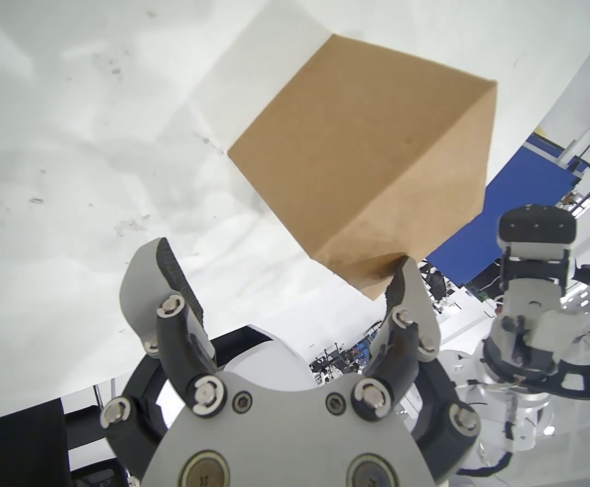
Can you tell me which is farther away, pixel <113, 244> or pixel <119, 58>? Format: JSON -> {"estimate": "pixel <113, 244>"}
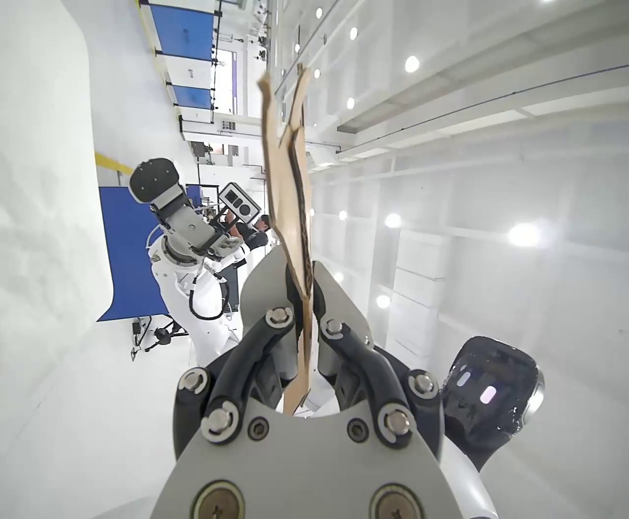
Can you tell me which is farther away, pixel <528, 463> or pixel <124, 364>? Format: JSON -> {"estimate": "pixel <528, 463>"}
